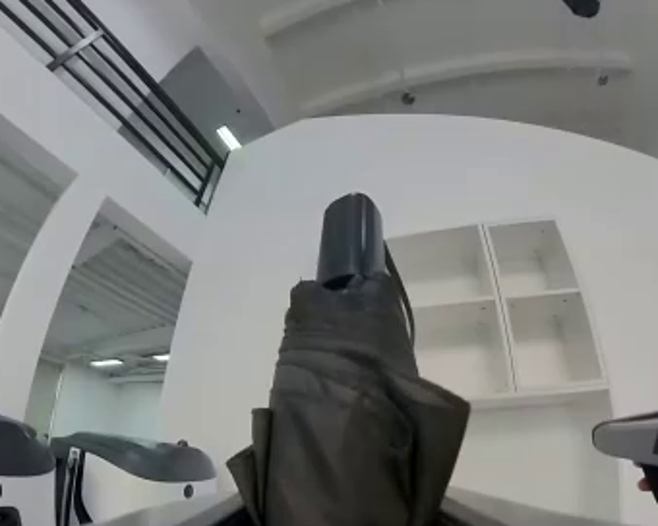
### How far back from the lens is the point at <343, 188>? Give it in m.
1.905

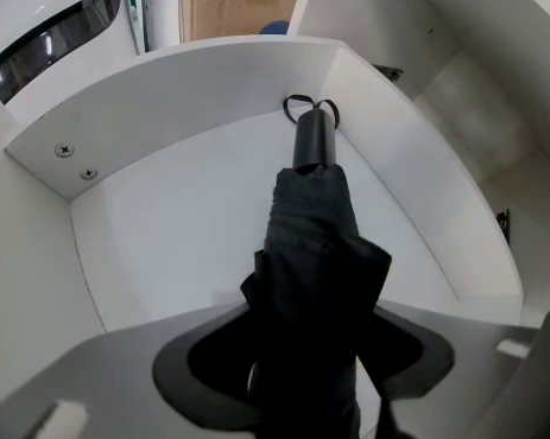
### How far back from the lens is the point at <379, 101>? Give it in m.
0.127

